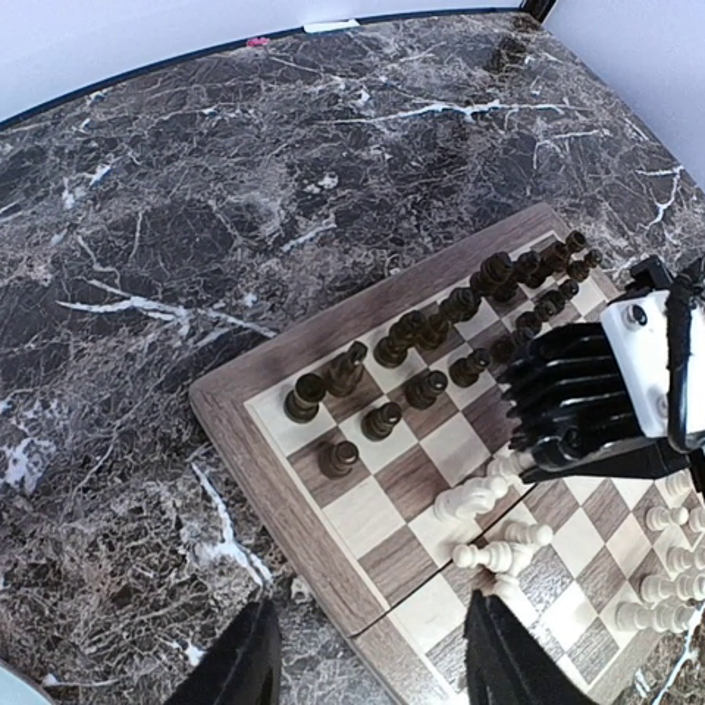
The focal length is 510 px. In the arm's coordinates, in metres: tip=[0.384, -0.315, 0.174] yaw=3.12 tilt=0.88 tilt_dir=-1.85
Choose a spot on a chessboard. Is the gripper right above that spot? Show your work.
Chessboard: pixel (363, 535)
Spot straight below the gripper: (281, 591)
Error right in the picture ≈ 0.035 m
Error up in the picture ≈ 0.028 m
Picture right, in the arm's axes = (cos(yaw), sin(yaw)) = (cos(3.12), sin(3.12)) = (-1.000, 0.022)
Picture up, in the arm's axes = (-sin(yaw), cos(yaw)) = (-0.022, -1.000)
Move = error right × picture right + error up × picture up = 0.035 × (-1.000, 0.022) + 0.028 × (-0.022, -1.000) = (-0.036, -0.027) m
Goal = tip + move = (0.384, -0.315) + (-0.036, -0.027) = (0.348, -0.342) m
Distance to move = √((-0.036)² + (-0.027)²) = 0.045 m
Lined up (within 0.02 m)? 0.045 ≥ 0.02, so no
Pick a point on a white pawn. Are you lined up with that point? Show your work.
White pawn: pixel (660, 517)
Spot straight below the gripper: (281, 591)
Error right in the picture ≈ 0.234 m
Error up in the picture ≈ 0.027 m
Picture right, in the arm's axes = (cos(yaw), sin(yaw)) = (cos(3.12), sin(3.12)) = (-1.000, 0.022)
Picture up, in the arm's axes = (-sin(yaw), cos(yaw)) = (-0.022, -1.000)
Move = error right × picture right + error up × picture up = 0.234 × (-1.000, 0.022) + 0.027 × (-0.022, -1.000) = (-0.235, -0.022) m
Goal = tip + move = (0.384, -0.315) + (-0.235, -0.022) = (0.149, -0.337) m
Distance to move = √((-0.235)² + (-0.022)²) = 0.236 m
Lined up (within 0.02 m)? 0.236 ≥ 0.02, so no
